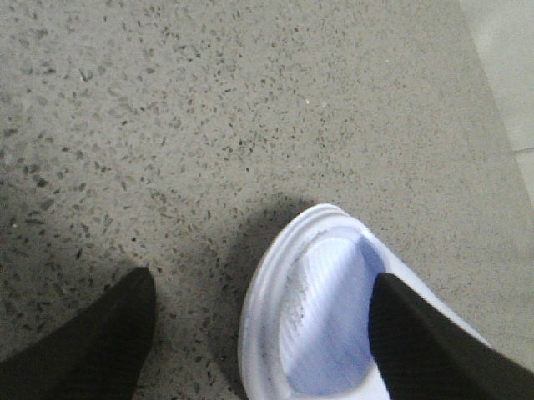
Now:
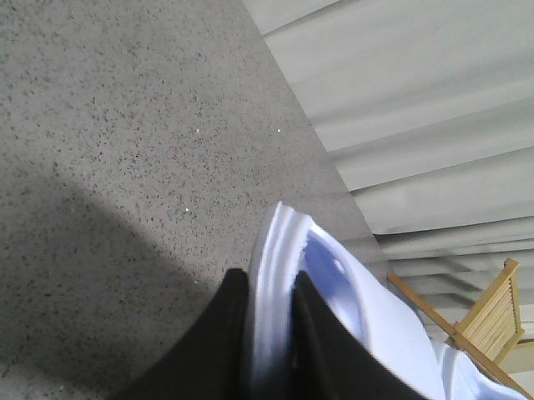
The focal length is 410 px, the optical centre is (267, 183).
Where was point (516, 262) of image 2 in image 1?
out of view
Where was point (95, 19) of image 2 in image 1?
[384, 152]
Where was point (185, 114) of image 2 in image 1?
[445, 258]
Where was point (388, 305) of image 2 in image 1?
moved
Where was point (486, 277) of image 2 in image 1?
out of view
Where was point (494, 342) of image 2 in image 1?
out of view
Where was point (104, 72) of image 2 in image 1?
[384, 214]
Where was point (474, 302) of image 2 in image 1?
out of view
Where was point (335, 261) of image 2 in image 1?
moved
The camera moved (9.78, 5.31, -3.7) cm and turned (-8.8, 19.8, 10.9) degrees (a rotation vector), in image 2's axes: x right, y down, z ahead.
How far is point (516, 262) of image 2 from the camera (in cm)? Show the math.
Same point in image 1: out of view, so can't triangulate
Estimated depth ≈ 88.6 cm
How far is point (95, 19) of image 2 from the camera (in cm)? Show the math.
Same point in image 1: (384, 152)
Lens distortion: small
Without the rotation = (384, 152) rotated by (8.8, -19.8, -10.9) degrees = (227, 81)
Parallax in x = 227 − 95 = 132 px
Pixels from centre = 227 − 267 = -40 px
Depth = (focal length × move right − pixels from centre × move ahead) ÷ parallax = (410 × 9.78 − (-40) × (-3.7)) ÷ 132 = (4009.8 − 148) ÷ 132 = 3861.8 ÷ 132 = 29.3 cm
